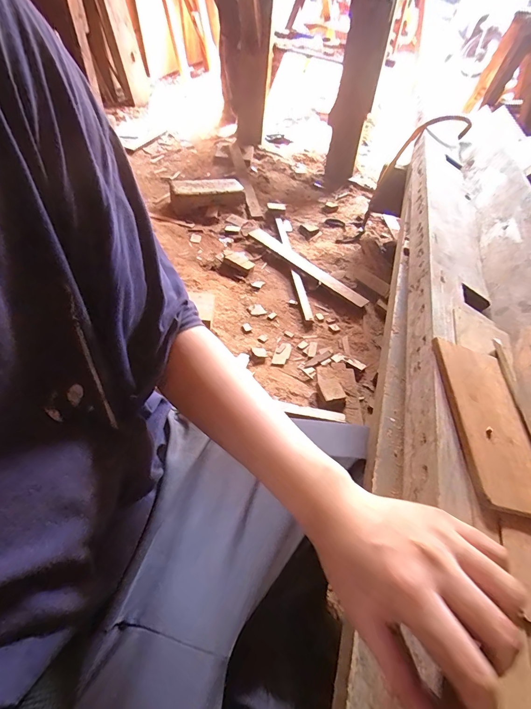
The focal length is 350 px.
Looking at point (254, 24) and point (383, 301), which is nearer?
point (383, 301)

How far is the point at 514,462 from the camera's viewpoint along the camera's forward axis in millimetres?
381

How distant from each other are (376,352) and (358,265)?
39.7cm

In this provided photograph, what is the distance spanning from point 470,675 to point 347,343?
801mm

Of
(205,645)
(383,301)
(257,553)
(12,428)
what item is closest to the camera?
(12,428)

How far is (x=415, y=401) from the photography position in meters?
0.44

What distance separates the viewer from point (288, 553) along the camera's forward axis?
0.39 m

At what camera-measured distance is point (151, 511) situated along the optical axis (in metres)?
0.39

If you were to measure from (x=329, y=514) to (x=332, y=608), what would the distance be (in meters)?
0.41

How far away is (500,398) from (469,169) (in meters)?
0.78

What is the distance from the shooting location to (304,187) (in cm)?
160.5

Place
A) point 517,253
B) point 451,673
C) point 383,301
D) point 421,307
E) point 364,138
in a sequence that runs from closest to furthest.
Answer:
point 451,673, point 421,307, point 517,253, point 383,301, point 364,138

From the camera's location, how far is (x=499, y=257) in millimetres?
673

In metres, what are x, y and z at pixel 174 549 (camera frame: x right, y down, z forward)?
(-0.099, 0.212, 0.382)

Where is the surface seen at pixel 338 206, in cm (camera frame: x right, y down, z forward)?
(30.0, -61.1, 145.7)

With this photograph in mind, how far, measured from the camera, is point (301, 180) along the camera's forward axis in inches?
65.11

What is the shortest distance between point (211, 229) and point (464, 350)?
1.07m

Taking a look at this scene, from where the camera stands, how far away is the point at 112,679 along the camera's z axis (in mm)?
313

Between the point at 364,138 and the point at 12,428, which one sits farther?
the point at 364,138

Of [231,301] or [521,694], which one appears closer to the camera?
[521,694]

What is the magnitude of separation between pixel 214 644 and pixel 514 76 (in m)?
2.82

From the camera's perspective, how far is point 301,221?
137.5 centimetres

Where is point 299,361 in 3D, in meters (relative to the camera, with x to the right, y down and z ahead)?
(0.087, 0.018, 0.896)
